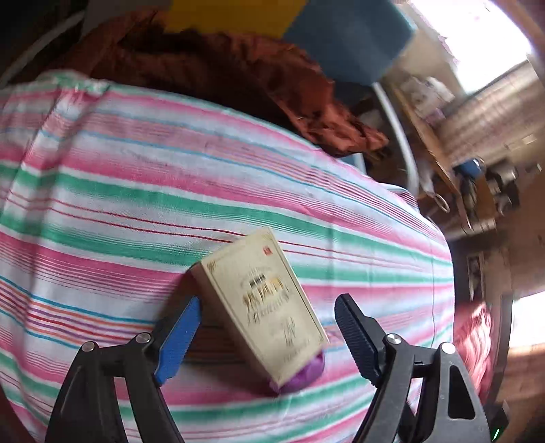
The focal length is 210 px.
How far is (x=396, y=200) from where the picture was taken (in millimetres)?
322

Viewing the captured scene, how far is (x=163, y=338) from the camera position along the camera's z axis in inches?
2.84

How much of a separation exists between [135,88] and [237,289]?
251mm

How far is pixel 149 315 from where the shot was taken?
0.12 m

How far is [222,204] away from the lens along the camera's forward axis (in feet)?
0.56

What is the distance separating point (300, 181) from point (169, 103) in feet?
0.55

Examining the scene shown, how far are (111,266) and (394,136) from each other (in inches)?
26.78

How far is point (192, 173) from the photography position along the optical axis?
16.6 cm

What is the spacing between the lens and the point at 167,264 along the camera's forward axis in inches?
5.54

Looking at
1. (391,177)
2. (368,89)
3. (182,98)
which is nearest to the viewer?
(182,98)

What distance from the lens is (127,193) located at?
0.446ft

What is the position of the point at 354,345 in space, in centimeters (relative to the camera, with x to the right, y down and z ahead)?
(4.1, 5.1, 8.5)

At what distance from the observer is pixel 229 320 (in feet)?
0.36

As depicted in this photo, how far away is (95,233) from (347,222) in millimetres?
254

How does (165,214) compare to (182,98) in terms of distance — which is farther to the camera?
(182,98)

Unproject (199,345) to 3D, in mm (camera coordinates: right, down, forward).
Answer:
(-52, 80, 137)

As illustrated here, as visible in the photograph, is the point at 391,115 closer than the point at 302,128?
No
